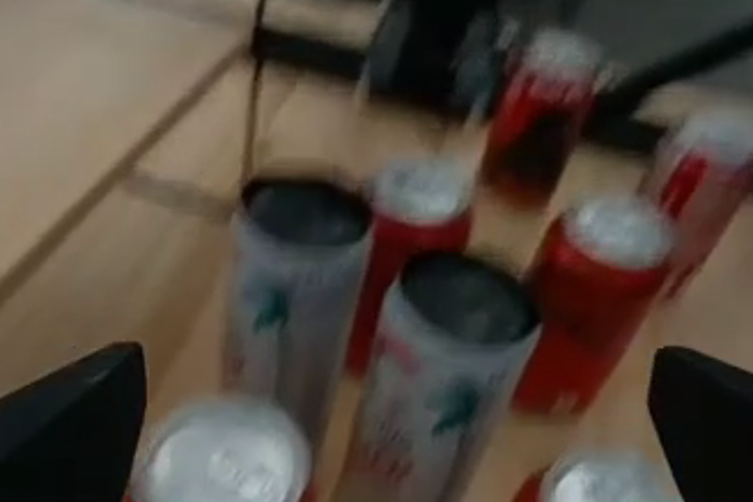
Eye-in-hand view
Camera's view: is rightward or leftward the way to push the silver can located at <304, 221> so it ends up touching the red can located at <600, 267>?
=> rightward
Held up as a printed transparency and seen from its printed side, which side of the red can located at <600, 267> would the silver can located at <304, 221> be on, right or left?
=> left
